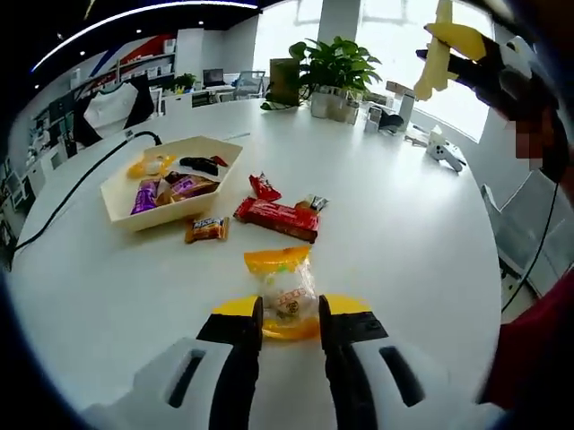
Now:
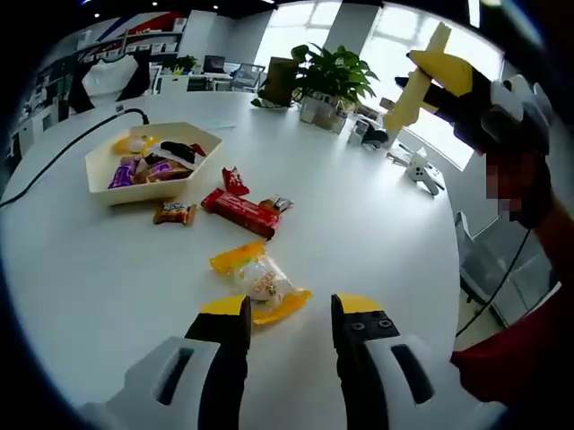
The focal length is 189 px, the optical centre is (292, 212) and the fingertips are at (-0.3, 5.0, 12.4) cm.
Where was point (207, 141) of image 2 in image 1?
[227, 151]
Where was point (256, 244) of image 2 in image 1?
[299, 249]
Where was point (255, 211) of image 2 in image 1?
[293, 215]
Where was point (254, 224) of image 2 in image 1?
[293, 228]
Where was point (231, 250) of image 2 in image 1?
[275, 260]
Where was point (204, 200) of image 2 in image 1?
[237, 211]
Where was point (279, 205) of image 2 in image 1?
[315, 205]
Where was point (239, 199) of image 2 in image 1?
[274, 204]
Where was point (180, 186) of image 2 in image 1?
[208, 201]
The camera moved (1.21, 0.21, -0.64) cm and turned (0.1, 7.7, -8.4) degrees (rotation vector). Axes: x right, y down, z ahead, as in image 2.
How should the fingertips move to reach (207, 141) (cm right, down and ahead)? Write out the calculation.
Match in image 1: (227, 151)
Lens distortion: too large to triangulate
Depth by eye ~ 25.6 cm
Right of the camera ~ -13.1 cm
Down from the camera ~ -10.9 cm
Offset = (right, down, depth) - fingertips = (-13.1, -10.9, 25.6) - (-0.3, 5.0, 12.4) = (-12.8, -15.9, 13.2) cm
If I closed now, would that point be between the fingertips? no
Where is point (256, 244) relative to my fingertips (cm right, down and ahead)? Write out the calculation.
Match in image 1: (299, 249)
Lens distortion: too large to triangulate
Depth by eye ~ 16.0 cm
Right of the camera ~ -3.2 cm
Down from the camera ~ 2.7 cm
Offset = (right, down, depth) - fingertips = (-3.2, 2.7, 16.0) - (-0.3, 5.0, 12.4) = (-2.9, -2.3, 3.6) cm
If I closed now, would that point be between the fingertips? no
